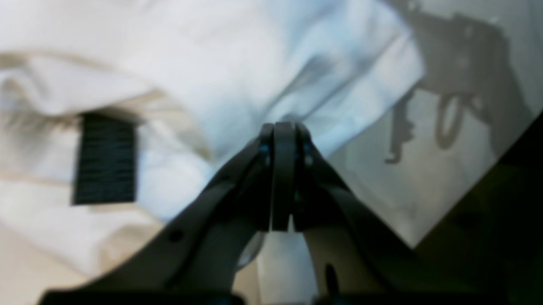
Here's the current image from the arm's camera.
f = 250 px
**Question:** At which pixel can you see a black neck tag, and how far away, in mm? It may not be in the frame, in which case answer "unknown".
**Answer:** <104, 158>, 131 mm

